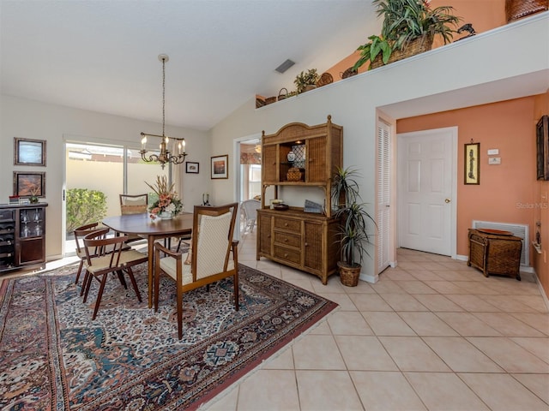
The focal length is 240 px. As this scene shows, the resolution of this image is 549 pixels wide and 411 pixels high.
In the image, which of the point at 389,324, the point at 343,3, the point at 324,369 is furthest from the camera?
the point at 343,3

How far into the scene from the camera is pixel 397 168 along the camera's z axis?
4.48 metres

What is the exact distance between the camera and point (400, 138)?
14.5 ft

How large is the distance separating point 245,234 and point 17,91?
174 inches

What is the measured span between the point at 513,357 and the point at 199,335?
227 cm

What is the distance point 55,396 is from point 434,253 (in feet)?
15.9

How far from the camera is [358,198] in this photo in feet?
10.2

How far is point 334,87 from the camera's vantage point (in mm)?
3303

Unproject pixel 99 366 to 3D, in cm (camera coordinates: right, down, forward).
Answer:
(-114, 106, 159)

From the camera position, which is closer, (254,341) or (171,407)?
(171,407)

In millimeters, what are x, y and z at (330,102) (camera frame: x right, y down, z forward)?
(774, -1423, 3350)

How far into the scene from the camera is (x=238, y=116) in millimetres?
4883

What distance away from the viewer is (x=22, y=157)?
3604 millimetres

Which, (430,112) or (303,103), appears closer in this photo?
(430,112)

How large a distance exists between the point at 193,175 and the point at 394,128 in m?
4.12

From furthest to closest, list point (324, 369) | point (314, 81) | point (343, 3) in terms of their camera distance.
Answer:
1. point (314, 81)
2. point (343, 3)
3. point (324, 369)

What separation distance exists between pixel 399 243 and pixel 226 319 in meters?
3.71

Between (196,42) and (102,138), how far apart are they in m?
2.60

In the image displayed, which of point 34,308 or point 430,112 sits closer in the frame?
point 34,308

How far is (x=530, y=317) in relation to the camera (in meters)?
2.18

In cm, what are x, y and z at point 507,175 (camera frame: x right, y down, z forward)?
(324, -42, 339)

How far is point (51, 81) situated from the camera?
331 cm

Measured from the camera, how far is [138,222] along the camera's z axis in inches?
113
